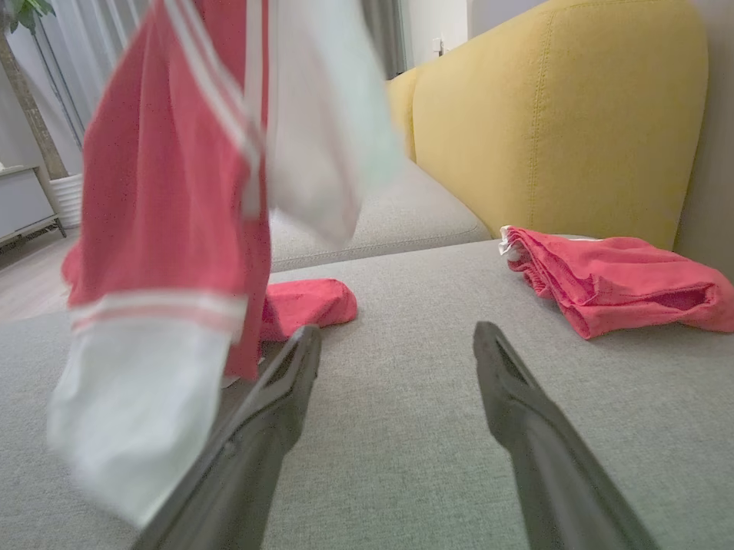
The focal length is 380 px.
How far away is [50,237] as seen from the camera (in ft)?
9.059

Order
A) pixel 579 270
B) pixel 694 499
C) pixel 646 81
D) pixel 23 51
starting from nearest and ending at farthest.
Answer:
pixel 694 499
pixel 579 270
pixel 646 81
pixel 23 51

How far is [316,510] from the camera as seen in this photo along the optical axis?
186mm

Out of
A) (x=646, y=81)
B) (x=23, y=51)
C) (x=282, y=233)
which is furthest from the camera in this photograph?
(x=23, y=51)

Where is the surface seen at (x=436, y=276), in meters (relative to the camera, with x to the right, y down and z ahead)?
(0.074, 0.002, 0.399)

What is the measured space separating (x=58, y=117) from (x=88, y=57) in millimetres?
553

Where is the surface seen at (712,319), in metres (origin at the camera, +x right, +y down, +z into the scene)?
(0.249, 0.031, 0.250)

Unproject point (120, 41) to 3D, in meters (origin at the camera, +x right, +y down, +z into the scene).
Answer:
(-1.963, -1.864, 3.195)

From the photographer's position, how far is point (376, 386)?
0.835ft

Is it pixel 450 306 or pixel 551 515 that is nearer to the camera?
pixel 551 515

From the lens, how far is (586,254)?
0.300m

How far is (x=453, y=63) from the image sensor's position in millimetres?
976

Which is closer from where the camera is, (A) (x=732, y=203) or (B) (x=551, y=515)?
(B) (x=551, y=515)

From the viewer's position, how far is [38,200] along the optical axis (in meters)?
2.553

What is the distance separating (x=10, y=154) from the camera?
2763 mm

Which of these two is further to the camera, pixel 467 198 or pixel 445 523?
pixel 467 198

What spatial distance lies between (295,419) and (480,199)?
0.761m

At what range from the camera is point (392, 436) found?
8.56 inches

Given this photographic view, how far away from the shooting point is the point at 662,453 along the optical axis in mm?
183

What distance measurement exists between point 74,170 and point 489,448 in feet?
13.257

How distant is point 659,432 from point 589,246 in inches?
6.45

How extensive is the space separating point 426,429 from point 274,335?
141mm

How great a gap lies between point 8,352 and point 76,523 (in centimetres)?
28.5
